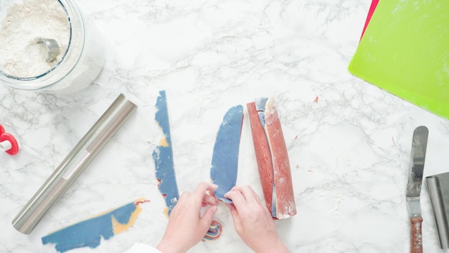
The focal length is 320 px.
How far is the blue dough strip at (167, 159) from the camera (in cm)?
85.4
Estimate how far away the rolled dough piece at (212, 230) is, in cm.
84.1
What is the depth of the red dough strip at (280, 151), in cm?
78.4
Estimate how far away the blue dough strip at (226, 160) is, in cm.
84.2
